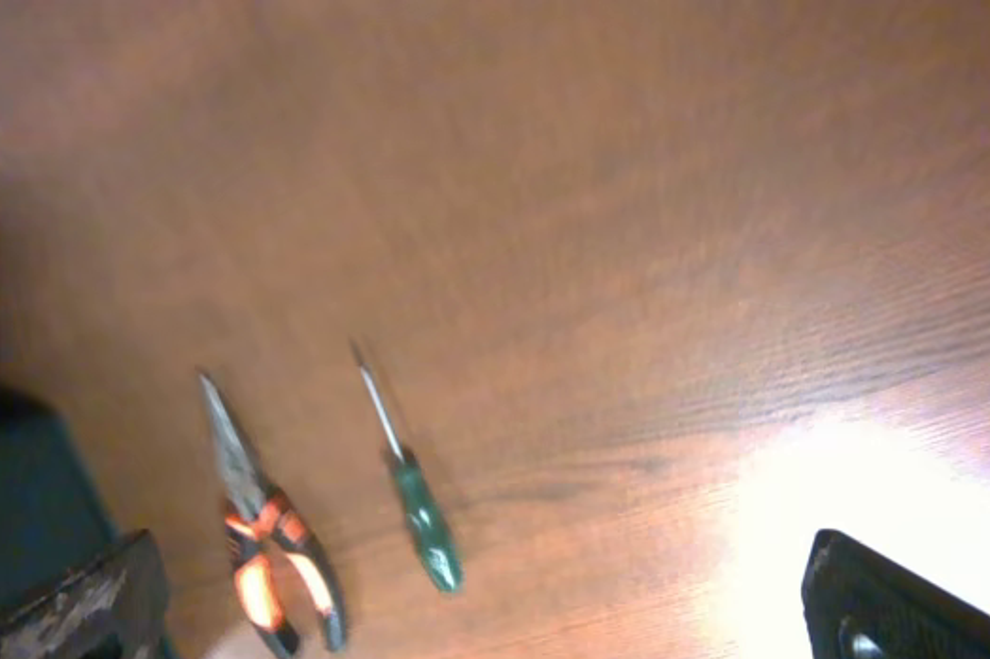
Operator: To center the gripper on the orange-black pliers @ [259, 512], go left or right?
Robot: Hmm, left.
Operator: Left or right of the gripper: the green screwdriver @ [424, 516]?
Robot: For the green screwdriver @ [424, 516], it's left.
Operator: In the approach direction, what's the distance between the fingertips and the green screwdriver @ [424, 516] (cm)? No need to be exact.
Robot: Still 19 centimetres.
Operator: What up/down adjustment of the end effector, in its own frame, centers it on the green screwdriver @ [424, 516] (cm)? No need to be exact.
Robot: Move the gripper 15 centimetres down.
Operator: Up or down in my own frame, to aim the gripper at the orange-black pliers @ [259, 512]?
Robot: It's down in the gripper's frame.
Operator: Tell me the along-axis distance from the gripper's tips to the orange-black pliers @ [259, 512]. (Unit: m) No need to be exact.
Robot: Around 0.20 metres to go.
